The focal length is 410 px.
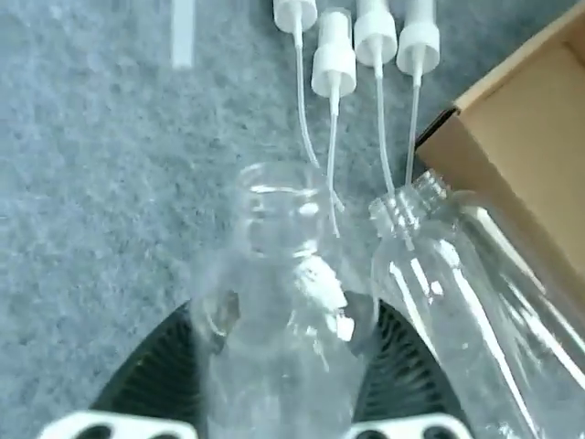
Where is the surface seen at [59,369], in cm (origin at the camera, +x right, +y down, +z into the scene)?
(-9.4, 5.8, 15.9)

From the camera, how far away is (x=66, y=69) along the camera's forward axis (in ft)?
0.63

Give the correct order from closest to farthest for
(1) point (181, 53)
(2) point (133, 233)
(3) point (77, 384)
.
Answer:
(3) point (77, 384), (2) point (133, 233), (1) point (181, 53)

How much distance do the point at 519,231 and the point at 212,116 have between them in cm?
15.4

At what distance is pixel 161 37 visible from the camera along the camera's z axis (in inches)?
8.20

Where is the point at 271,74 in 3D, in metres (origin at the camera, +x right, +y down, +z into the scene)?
(-0.017, -0.076, 0.217)

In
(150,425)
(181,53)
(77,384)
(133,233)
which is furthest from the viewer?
(181,53)

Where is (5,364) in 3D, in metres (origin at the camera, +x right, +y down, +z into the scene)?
(-0.113, 0.055, 0.156)

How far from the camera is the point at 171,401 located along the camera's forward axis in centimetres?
8.6

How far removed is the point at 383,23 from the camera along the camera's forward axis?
0.22 m

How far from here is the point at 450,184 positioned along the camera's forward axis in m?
0.21

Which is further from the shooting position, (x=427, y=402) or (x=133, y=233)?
(x=133, y=233)

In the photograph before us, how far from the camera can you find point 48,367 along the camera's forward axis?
159 millimetres

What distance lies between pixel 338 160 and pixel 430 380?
141 millimetres

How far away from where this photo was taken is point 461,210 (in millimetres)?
197

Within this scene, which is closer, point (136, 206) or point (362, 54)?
point (136, 206)

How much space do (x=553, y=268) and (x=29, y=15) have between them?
271 mm

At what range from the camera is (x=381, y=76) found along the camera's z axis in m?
0.23

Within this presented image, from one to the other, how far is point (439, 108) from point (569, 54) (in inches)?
4.35

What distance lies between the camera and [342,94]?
0.21 m

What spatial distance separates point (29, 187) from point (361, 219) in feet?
0.49

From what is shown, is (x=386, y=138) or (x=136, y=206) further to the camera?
(x=386, y=138)

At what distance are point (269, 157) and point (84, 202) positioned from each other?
0.09 meters
